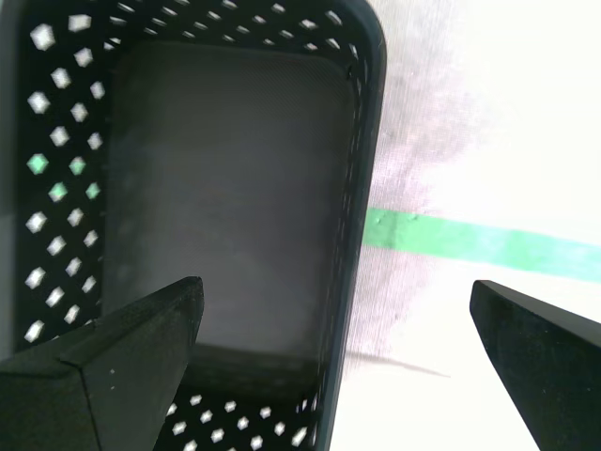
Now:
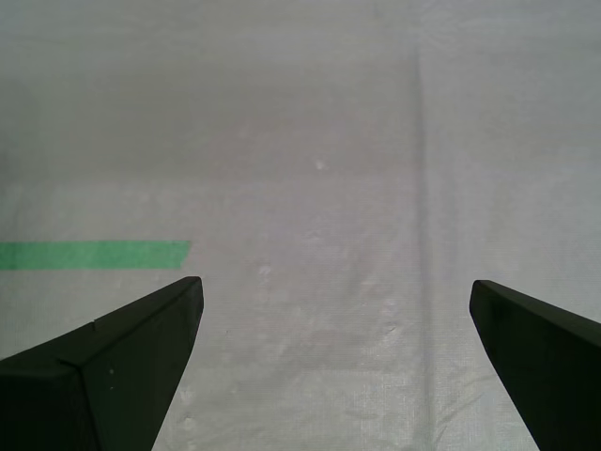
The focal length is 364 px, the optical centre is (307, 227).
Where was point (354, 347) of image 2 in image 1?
out of view
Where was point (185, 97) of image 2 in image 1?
out of view
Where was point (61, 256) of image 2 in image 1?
[456, 242]
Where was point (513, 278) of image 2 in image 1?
out of view
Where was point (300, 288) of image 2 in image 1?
out of view
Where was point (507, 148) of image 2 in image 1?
out of view
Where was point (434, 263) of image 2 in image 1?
out of view
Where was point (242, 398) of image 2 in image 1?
out of view
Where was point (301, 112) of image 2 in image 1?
out of view
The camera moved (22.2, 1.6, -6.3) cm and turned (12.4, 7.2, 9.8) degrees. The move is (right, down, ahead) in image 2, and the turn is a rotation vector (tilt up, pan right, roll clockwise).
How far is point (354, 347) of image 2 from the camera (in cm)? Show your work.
Same point in image 1: out of view, so can't triangulate
Depth by eye ~ 24.6 cm
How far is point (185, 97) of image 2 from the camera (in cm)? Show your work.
Same point in image 1: out of view, so can't triangulate
Depth by eye ~ 25.5 cm
